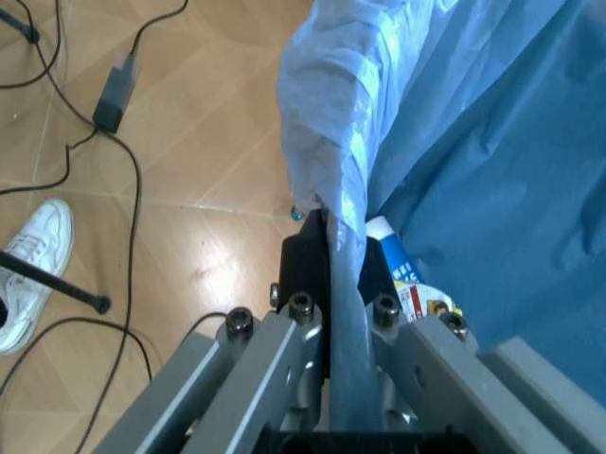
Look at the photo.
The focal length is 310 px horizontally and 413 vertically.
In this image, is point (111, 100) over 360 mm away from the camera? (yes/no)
Yes
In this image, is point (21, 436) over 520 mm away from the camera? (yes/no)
Yes
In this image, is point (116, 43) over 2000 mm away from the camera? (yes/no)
No
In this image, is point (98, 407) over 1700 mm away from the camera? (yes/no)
No
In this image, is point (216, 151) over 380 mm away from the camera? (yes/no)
Yes
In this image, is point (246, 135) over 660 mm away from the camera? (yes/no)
Yes
